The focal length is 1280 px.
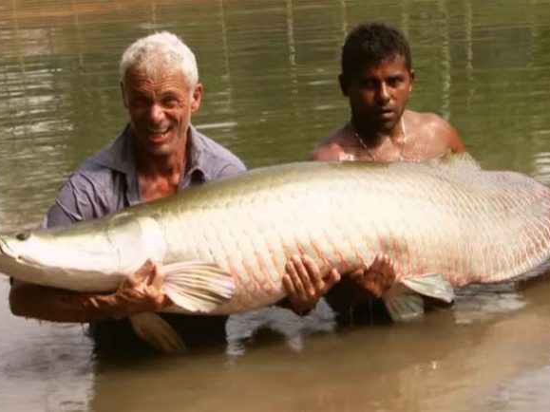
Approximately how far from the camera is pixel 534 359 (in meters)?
4.16

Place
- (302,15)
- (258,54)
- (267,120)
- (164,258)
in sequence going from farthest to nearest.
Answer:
1. (302,15)
2. (258,54)
3. (267,120)
4. (164,258)

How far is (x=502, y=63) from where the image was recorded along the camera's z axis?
11481 mm

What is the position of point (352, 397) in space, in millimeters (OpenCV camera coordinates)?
(240, 590, 3951)

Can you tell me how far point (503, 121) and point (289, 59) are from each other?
14.9ft

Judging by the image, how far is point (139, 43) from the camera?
4.24 m

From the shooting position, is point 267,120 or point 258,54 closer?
point 267,120

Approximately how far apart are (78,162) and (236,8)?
12252mm

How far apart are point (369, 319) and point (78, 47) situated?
1157 centimetres

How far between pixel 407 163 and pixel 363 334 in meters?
0.63

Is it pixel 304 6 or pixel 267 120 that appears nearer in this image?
pixel 267 120

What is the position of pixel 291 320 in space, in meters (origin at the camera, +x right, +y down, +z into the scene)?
(0.06, 0.43, 4.79)

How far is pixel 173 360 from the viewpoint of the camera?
4417mm

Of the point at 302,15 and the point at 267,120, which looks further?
the point at 302,15

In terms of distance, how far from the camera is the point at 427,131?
5590 millimetres

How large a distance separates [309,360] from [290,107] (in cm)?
549

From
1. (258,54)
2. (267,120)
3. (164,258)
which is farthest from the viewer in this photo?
(258,54)

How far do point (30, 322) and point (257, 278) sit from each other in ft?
4.26

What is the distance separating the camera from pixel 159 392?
13.5 ft

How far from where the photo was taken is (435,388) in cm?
399

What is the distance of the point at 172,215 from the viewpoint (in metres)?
4.01

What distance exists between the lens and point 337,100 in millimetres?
9923

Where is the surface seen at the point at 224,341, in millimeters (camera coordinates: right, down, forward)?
(-180, 485, 4598)
